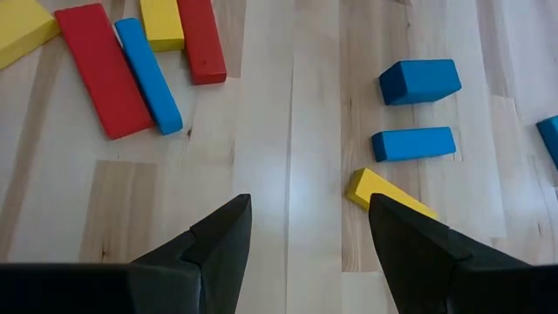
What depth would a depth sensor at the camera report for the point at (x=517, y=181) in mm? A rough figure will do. 285 millimetres.
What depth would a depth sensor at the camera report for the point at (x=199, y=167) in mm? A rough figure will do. 200 millimetres.
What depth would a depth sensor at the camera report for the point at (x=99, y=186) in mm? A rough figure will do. 180 millimetres.
